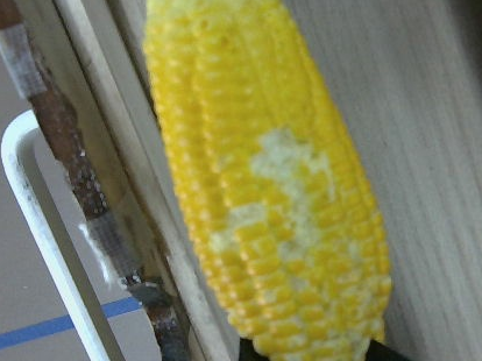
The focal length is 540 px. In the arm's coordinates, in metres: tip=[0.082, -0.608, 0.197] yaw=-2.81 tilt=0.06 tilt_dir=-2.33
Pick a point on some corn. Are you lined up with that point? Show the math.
Corn: pixel (277, 202)
Going straight down, the gripper lands at: (303, 342)
Gap right in the picture ≈ -0.010 m
Gap up in the picture ≈ 0.049 m
Picture right, in the arm's axes = (cos(yaw), sin(yaw)) = (cos(-2.81), sin(-2.81)) = (-0.946, -0.326)
Picture up, in the arm's axes = (-sin(yaw), cos(yaw)) = (0.326, -0.946)
Move = gap right * picture right + gap up * picture up = -0.010 * (-0.946, -0.326) + 0.049 * (0.326, -0.946) = (0.025, -0.043) m
Goal = tip + move = (0.082, -0.608) + (0.025, -0.043) = (0.107, -0.651) m
Distance to move = sqrt(0.025^2 + (-0.043)^2) = 0.050 m
Lined up (within 0.02 m)? 0.050 >= 0.02, so no
